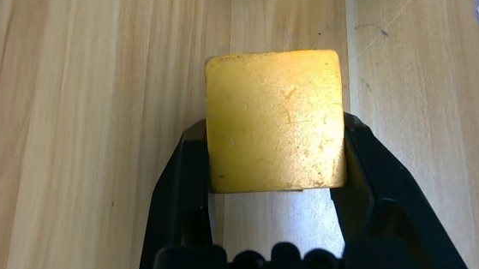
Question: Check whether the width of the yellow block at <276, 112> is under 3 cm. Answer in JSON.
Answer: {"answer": false}

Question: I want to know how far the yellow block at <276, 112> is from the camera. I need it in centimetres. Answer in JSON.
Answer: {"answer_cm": 10}

